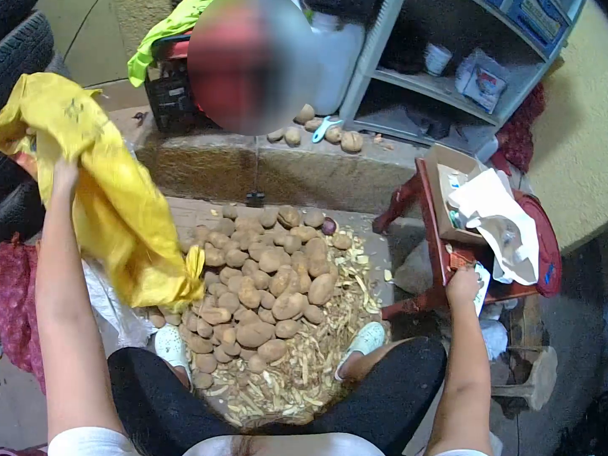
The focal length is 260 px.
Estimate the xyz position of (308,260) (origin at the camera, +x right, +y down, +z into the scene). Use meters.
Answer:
(0.014, 0.106, 0.838)

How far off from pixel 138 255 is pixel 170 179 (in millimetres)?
330

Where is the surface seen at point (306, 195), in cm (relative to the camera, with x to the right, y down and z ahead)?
(1.1, -12.3, 99.4)

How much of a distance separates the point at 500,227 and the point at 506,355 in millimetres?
950

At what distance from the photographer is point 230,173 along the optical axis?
2.753 feet

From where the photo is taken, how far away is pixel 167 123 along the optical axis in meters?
0.653

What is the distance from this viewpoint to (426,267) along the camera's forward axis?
929mm

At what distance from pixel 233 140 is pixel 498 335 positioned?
146.9 centimetres

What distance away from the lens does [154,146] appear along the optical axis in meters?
0.684

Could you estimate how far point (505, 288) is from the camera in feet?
2.287

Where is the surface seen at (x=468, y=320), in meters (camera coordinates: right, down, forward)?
(0.325, 0.172, 0.405)

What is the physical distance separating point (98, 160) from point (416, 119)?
96.1cm

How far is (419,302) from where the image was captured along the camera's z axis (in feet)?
2.218

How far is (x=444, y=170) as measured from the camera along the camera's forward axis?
713 millimetres

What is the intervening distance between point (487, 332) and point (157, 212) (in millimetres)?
1439

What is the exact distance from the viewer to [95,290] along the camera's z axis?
1.844 feet

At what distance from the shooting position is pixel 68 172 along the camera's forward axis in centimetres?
29.2
